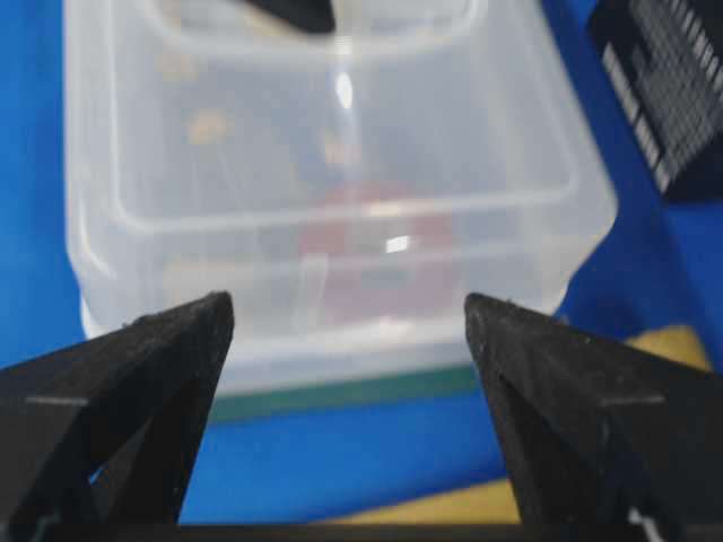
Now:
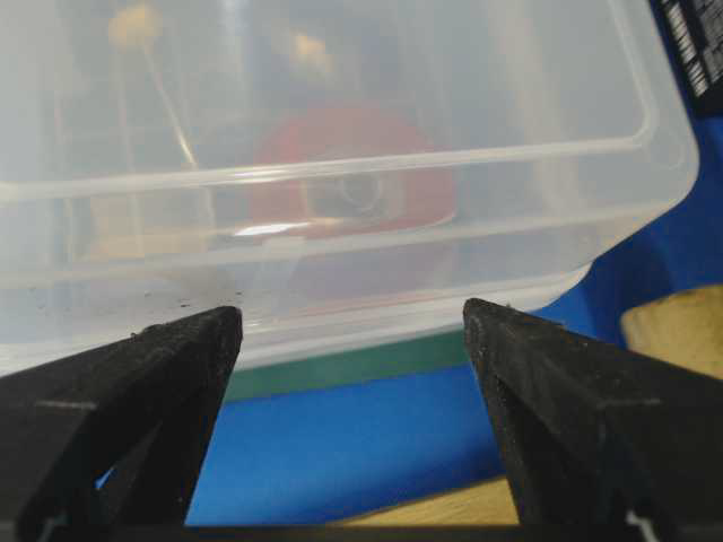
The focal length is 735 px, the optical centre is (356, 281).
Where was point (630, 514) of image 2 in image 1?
on the gripper
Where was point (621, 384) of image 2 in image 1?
on the gripper
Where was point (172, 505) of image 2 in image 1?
on the gripper
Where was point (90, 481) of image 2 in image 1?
on the gripper
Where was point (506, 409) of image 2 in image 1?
on the gripper
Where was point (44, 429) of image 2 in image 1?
on the gripper
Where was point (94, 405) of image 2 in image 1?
on the gripper
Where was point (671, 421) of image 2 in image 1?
on the gripper
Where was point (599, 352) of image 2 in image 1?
on the gripper
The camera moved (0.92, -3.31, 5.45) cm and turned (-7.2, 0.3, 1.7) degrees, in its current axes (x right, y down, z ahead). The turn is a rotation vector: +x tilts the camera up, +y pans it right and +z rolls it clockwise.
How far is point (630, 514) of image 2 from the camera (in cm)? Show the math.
Same point in image 1: it moves with the camera, so can't triangulate
Estimated depth ~ 7.9 cm
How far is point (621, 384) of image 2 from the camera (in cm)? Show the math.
Same point in image 1: it moves with the camera, so can't triangulate
Estimated depth ~ 9.4 cm
